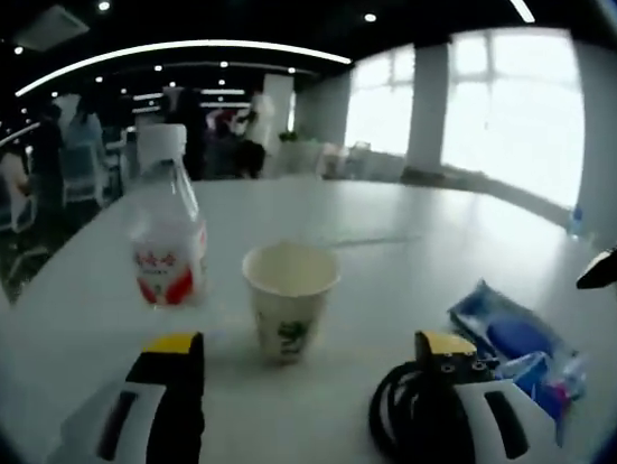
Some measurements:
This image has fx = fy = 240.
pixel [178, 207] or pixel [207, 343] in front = pixel [178, 207]
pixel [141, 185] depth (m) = 0.112
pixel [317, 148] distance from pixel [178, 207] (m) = 2.078
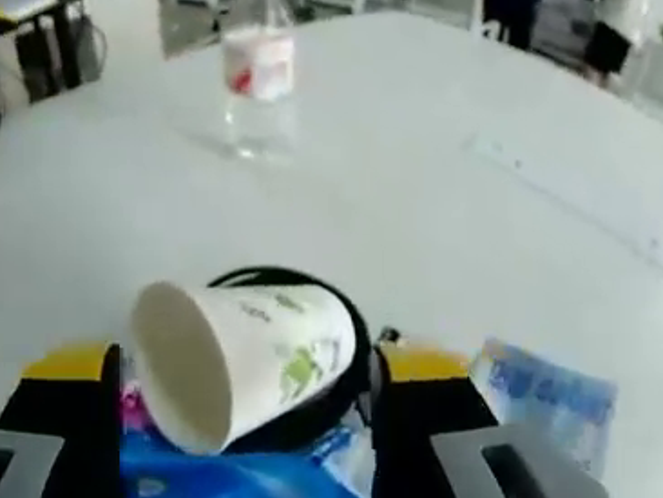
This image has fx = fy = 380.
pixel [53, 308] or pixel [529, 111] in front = pixel [53, 308]
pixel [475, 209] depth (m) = 0.316
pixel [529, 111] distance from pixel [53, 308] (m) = 0.607
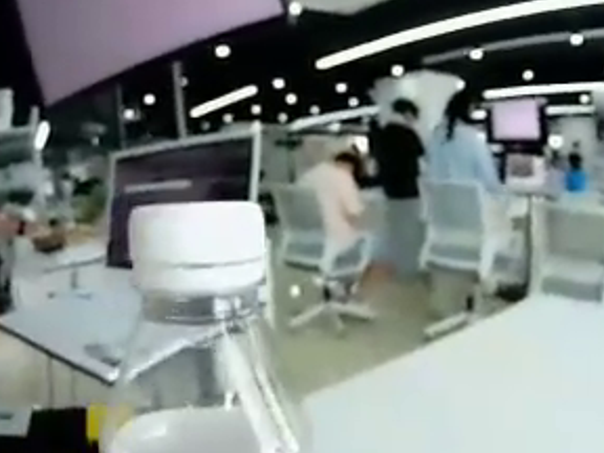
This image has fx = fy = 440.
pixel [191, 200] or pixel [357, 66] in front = pixel [191, 200]
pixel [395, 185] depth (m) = 3.453
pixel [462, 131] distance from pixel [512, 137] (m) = 0.681
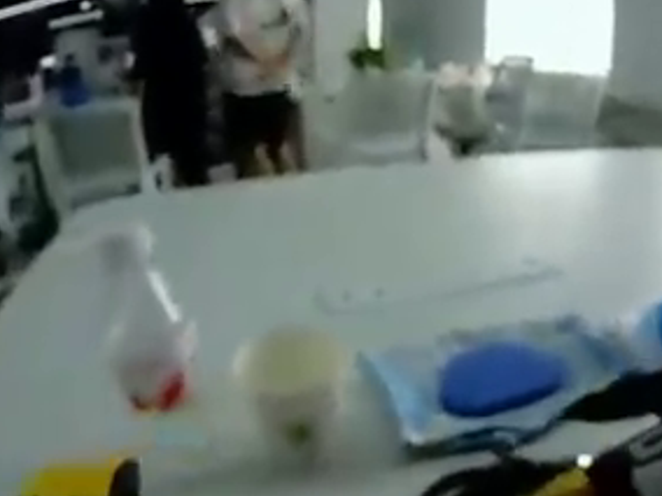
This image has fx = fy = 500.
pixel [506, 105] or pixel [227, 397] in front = pixel [227, 397]
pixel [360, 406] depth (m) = 0.371
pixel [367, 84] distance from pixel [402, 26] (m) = 4.161
